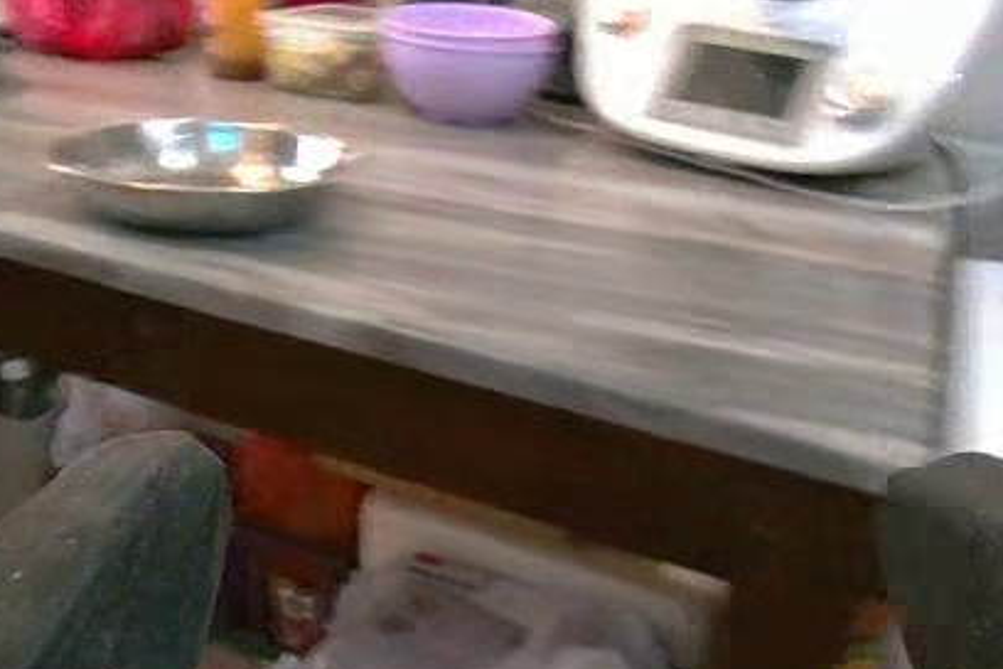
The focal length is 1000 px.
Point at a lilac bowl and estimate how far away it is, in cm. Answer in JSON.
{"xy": [470, 62], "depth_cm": 78.1}
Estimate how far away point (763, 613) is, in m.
0.434
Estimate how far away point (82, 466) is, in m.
0.086
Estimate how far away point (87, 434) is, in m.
1.257
